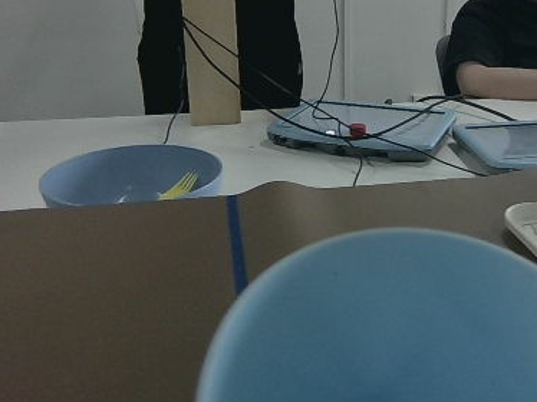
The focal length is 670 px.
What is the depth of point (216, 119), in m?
1.252
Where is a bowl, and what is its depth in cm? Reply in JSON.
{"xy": [119, 174], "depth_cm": 81.6}
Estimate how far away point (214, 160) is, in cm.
79.6
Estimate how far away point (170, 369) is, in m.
0.413
